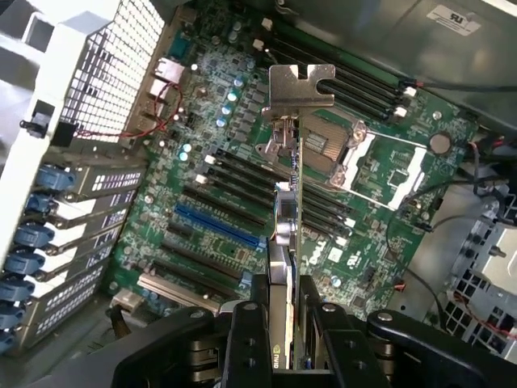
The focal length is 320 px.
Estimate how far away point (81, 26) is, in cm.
16.4
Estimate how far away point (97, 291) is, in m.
0.330
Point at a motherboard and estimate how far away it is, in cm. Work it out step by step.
Location: (358, 186)
Edges: (149, 137), (415, 250)
Apparent span = sqrt((415 - 149)^2 + (250 - 137)^2) = 289 px
Real span: about 29.2 cm
Depth = focal length * real span / apparent span = 320 * 29.2 / 289 = 32.3 cm
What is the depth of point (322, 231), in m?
0.318
